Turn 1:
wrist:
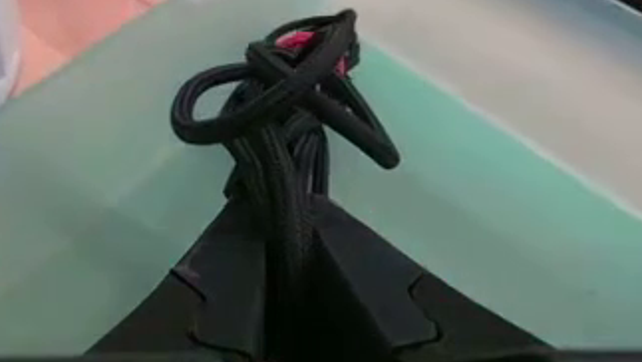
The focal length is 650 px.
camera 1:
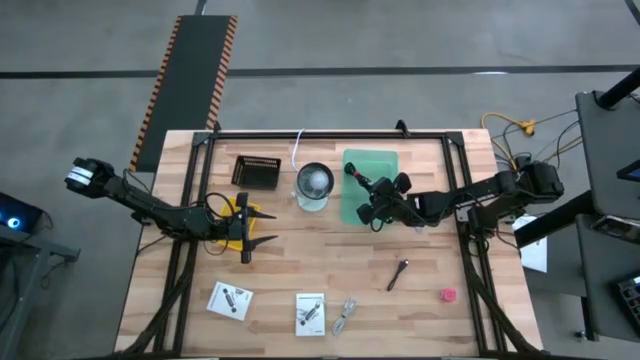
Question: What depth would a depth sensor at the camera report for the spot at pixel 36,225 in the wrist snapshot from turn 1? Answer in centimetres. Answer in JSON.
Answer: {"result_cm": 20.3}

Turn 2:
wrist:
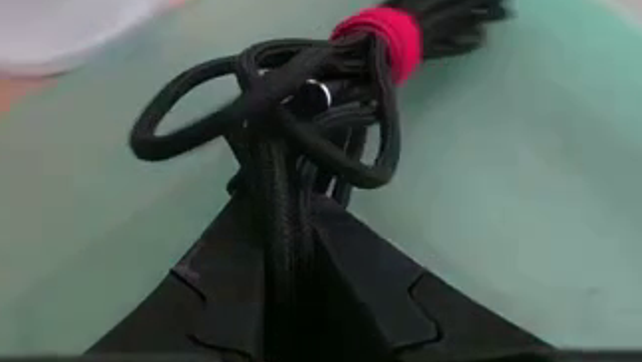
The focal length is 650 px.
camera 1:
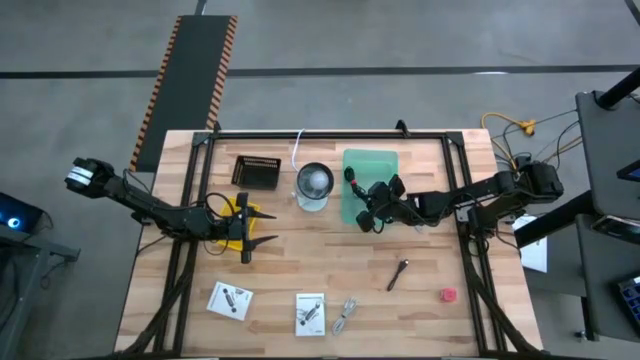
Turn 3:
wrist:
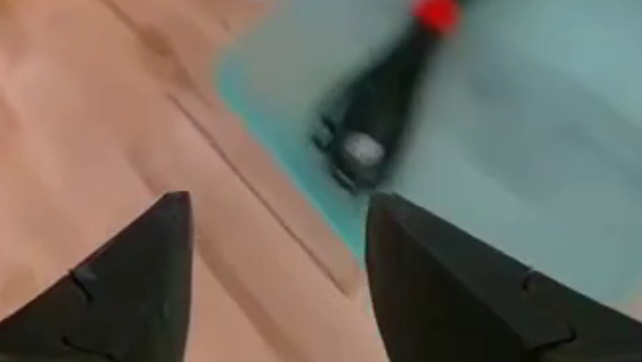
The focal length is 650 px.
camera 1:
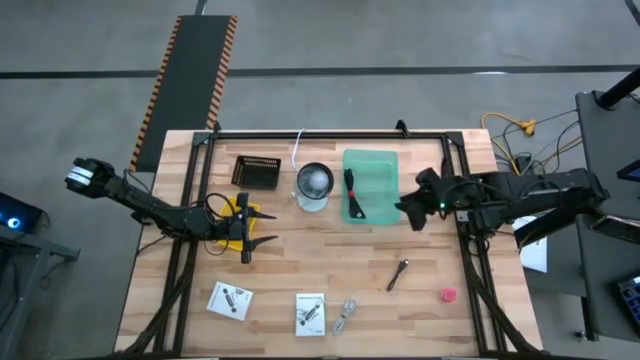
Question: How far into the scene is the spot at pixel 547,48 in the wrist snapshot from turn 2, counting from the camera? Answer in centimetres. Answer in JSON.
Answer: {"result_cm": 24.0}

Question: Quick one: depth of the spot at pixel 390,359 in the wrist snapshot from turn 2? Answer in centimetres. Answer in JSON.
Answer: {"result_cm": 6.4}

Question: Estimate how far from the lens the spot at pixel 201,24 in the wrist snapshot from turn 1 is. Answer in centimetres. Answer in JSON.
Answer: {"result_cm": 20.2}

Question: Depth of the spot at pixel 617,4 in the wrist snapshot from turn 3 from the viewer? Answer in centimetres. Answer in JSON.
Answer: {"result_cm": 31.7}

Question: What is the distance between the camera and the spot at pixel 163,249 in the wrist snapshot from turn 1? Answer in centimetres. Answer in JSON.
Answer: {"result_cm": 20.9}

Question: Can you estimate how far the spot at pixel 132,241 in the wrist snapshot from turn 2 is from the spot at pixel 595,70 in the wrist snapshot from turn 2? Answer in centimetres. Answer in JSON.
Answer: {"result_cm": 16.9}

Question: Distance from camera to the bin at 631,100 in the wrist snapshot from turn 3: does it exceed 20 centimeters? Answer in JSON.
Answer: {"result": true}

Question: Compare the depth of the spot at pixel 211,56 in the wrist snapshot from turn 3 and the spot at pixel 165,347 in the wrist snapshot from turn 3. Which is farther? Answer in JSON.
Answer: {"result": "spot at pixel 211,56 in the wrist snapshot from turn 3"}

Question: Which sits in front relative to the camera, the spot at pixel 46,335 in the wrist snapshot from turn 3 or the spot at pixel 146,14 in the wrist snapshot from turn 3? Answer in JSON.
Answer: {"result": "spot at pixel 46,335 in the wrist snapshot from turn 3"}

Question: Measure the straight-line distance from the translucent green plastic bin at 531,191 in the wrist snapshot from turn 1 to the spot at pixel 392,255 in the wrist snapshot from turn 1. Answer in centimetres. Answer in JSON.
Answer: {"result_cm": 18.4}

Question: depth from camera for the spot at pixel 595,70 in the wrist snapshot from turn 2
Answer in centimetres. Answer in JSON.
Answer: {"result_cm": 23.8}

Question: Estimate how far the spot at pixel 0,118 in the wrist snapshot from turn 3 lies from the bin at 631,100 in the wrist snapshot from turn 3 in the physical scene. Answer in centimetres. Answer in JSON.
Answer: {"result_cm": 37.5}

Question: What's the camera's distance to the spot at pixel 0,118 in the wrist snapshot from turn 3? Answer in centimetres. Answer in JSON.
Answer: {"result_cm": 42.0}

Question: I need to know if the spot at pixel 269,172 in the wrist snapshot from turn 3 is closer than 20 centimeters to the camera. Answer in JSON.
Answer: {"result": false}

